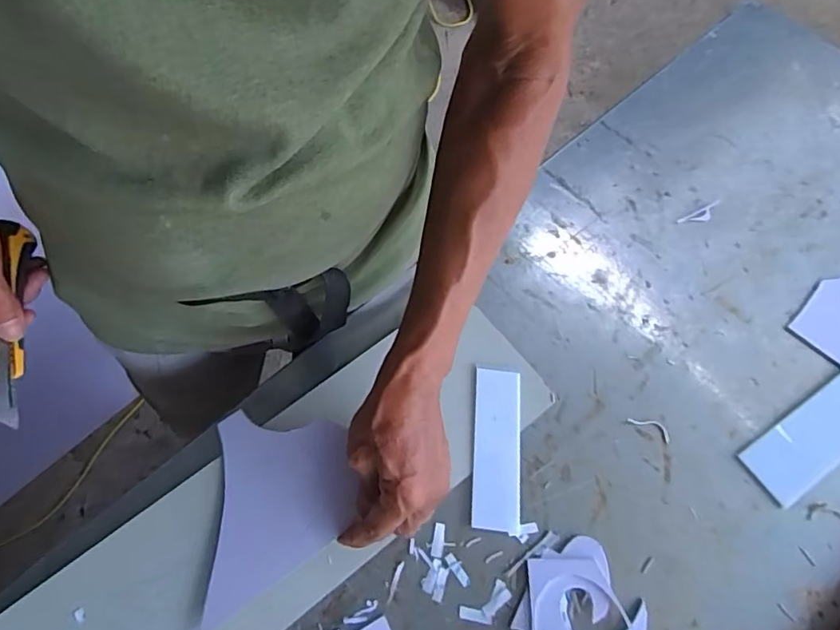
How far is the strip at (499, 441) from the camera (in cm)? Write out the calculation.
Endpoints: (497, 369), (497, 532)
Actual span ~ 14.2 cm
Span in the image = 532 - 369 = 163 px
Focal length ~ 530 px
Depth = focal length * actual span / span in the image = 530 * 14.2 / 163 = 46.2 cm
